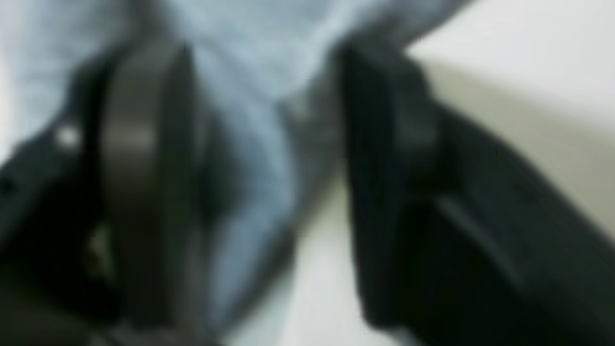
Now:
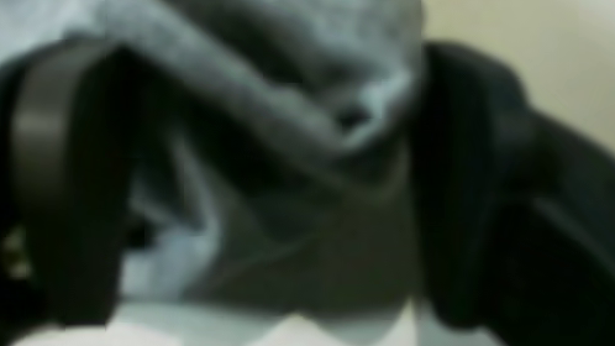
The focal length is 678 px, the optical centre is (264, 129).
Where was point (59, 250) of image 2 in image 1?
on the gripper
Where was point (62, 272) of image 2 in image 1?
on the gripper
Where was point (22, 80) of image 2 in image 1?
on the gripper
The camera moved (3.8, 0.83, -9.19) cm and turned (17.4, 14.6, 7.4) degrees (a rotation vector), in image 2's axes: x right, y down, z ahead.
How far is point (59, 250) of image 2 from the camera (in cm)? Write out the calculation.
In image 1: it moves with the camera, so can't triangulate
Depth ≈ 8.6 cm
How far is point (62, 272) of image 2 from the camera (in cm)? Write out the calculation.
In image 1: it moves with the camera, so can't triangulate
Depth ≈ 8.8 cm
